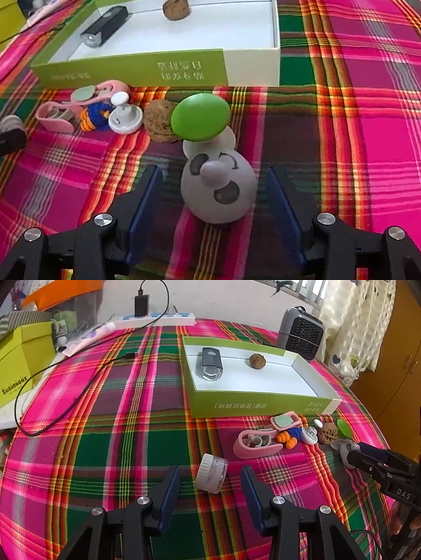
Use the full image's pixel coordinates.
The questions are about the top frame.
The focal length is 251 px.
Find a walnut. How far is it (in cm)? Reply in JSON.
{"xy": [176, 8], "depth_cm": 25.9}
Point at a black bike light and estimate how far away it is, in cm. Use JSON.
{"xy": [104, 25], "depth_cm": 26.4}
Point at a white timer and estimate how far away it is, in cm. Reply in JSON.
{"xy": [125, 118], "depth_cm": 16.5}
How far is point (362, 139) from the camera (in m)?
0.139
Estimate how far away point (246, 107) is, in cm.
17.3
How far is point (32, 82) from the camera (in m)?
0.257
